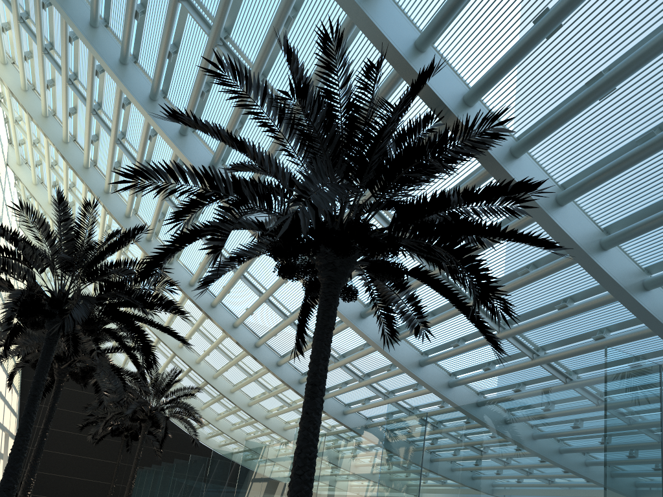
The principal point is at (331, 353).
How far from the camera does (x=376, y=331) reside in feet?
44.3

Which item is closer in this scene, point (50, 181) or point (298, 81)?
point (298, 81)

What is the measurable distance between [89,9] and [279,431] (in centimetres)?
1686

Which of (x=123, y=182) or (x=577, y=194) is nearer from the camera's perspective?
(x=123, y=182)

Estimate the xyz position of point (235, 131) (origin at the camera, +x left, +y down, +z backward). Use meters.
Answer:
(1.94, -4.50, -11.45)

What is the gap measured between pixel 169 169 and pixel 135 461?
19.2 meters

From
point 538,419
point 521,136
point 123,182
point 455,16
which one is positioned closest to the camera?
point 538,419

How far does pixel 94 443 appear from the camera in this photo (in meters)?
32.2

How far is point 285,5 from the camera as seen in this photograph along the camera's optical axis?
834cm

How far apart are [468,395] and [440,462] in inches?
341

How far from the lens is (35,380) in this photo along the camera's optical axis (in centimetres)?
1044

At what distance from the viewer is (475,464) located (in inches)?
212

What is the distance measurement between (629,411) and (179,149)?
1130 centimetres

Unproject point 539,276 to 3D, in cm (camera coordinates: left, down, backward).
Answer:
(-344, -127, -934)

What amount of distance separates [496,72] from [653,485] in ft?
18.4

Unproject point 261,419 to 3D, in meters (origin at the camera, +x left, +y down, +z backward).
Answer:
(3.02, 2.85, -24.53)

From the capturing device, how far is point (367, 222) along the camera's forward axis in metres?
6.83

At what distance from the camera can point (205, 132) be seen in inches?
252

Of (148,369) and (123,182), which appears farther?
(148,369)

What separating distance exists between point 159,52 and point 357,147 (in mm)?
7180

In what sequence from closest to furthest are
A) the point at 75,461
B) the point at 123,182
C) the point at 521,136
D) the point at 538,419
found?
the point at 538,419
the point at 123,182
the point at 521,136
the point at 75,461

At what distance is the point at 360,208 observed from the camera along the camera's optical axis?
307 inches

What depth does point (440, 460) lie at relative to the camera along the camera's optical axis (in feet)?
19.4
